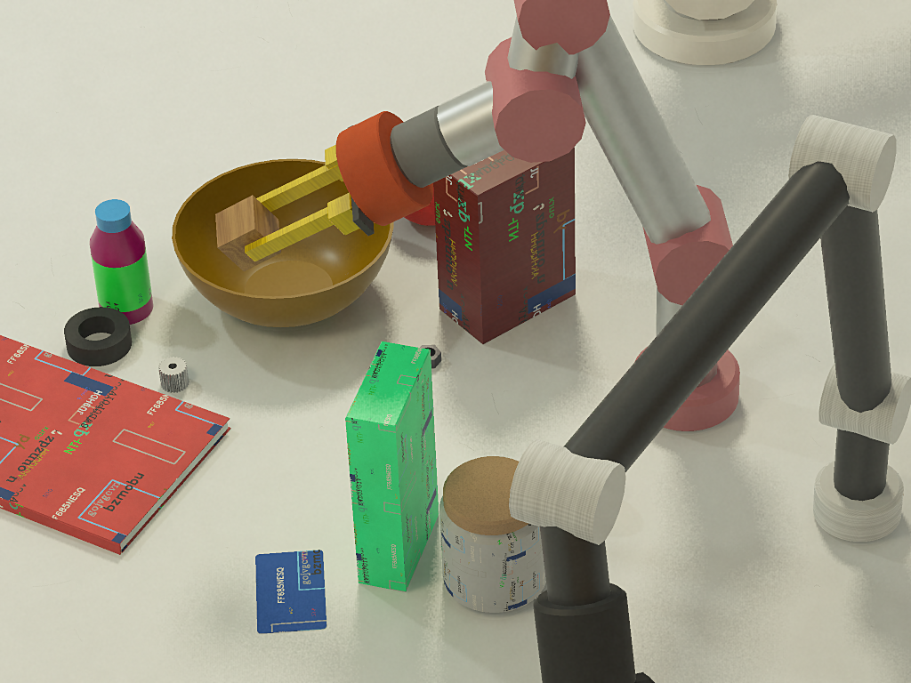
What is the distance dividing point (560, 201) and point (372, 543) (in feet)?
1.242

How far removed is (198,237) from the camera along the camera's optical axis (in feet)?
8.275

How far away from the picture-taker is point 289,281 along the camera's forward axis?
8.308 ft

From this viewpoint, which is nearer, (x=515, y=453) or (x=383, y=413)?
(x=383, y=413)

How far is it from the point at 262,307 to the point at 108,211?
0.159 metres

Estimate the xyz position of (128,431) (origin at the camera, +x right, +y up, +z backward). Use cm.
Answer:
(-27.1, -7.5, -238.0)

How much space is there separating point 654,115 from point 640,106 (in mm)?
21

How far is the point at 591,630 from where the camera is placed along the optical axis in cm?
182.3

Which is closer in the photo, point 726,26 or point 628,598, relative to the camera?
point 628,598

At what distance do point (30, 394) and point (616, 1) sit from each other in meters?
0.775

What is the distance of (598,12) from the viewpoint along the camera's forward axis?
209.5cm

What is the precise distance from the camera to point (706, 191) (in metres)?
2.302

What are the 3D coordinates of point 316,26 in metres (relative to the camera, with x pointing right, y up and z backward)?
(-0.138, 0.312, -2.833)

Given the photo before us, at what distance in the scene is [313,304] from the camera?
242.0cm

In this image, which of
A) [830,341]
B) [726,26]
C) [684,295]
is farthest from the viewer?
[726,26]

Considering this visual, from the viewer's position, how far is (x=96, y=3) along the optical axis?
287.6 cm

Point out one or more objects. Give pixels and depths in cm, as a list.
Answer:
- jar (487, 539): 217.2 cm
- block (244, 230): 222.1 cm

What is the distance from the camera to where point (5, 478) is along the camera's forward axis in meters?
2.342
